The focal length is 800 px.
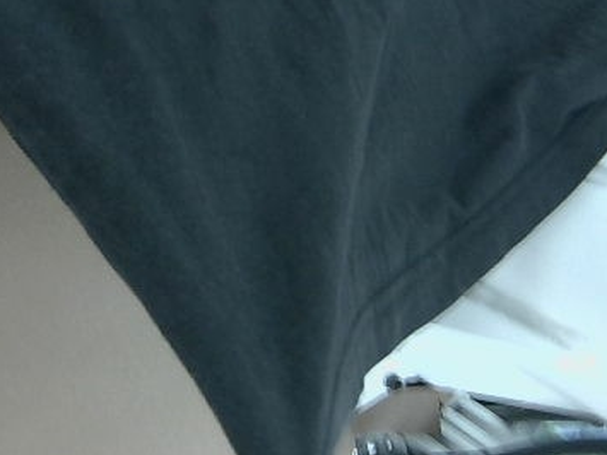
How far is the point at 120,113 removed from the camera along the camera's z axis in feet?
0.615

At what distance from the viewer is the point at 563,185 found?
0.272 metres

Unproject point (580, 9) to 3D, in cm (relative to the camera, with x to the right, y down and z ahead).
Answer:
(10.5, -8.3, 30.5)

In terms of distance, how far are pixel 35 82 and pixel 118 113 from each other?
0.021 m

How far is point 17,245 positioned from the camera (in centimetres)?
34.7

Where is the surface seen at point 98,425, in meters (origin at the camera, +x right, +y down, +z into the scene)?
(-0.106, 0.101, 0.411)

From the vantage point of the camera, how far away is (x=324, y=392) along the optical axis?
177 millimetres

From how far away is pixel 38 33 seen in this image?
0.607ft

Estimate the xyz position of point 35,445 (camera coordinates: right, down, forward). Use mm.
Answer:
(-132, 107, 391)

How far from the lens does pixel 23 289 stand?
1.169ft

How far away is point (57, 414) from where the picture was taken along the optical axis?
39.2 cm

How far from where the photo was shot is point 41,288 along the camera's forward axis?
1.187 feet

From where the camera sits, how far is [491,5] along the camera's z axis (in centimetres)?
28.4
